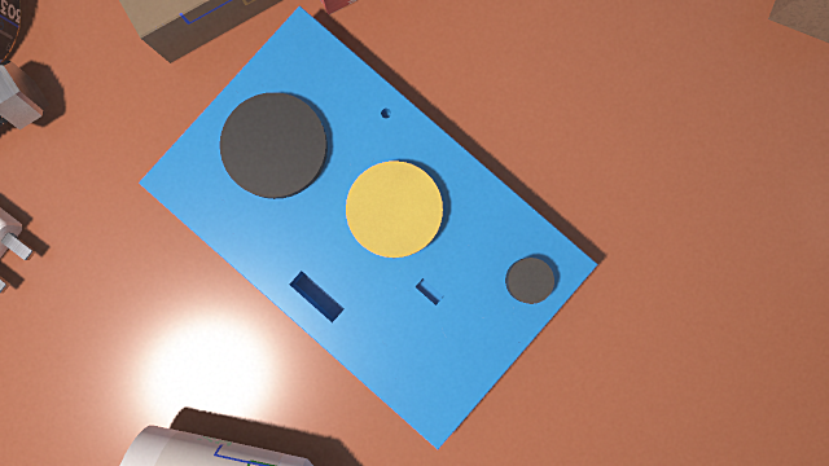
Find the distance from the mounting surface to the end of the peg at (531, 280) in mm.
10 millimetres
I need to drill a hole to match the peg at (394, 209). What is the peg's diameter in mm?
48 millimetres
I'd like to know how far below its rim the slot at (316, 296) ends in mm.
18 millimetres
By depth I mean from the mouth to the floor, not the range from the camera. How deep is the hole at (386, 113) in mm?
8 millimetres
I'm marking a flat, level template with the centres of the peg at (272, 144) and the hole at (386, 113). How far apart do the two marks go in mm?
60 millimetres
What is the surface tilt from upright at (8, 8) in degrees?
0 deg
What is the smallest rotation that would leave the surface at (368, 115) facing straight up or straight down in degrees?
0 deg
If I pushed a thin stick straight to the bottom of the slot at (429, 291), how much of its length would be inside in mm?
7 millimetres
